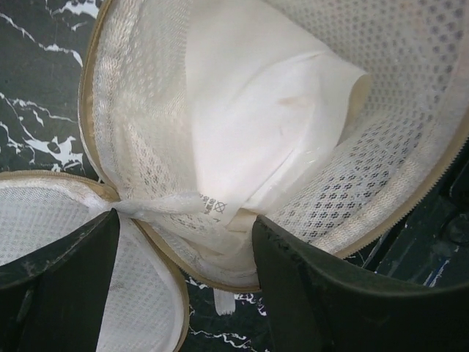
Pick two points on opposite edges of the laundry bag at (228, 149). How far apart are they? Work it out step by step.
Physical size: about 14.9 cm
Edge pixels: (86, 149), (459, 149)
Size in pixels = 459 - 86 = 373 px
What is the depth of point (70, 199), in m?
0.158
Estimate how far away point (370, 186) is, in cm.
14.1
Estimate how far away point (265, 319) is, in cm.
27.8
